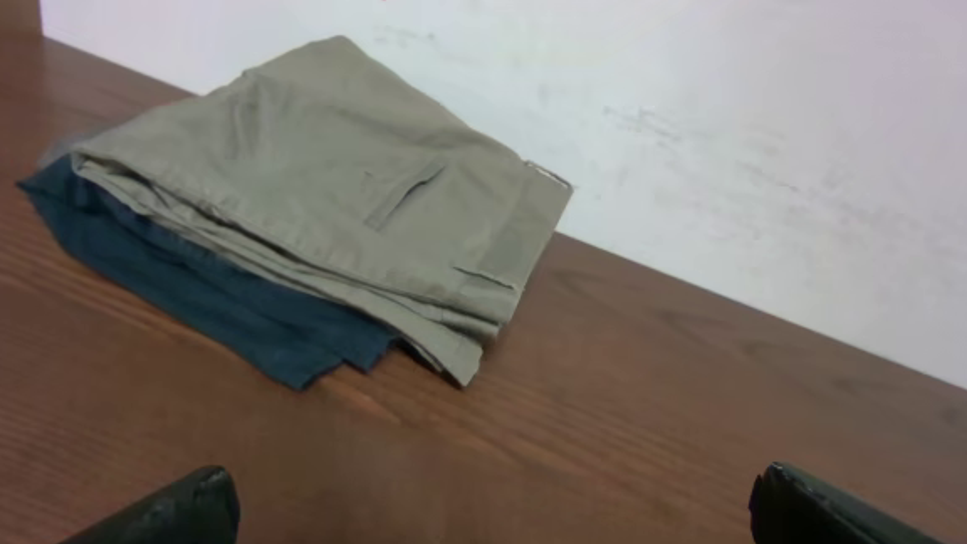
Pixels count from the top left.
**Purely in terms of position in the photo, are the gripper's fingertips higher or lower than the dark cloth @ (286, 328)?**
lower

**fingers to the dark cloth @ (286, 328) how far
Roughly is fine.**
255 mm

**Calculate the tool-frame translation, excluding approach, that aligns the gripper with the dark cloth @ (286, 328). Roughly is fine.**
left 123 mm / down 82 mm

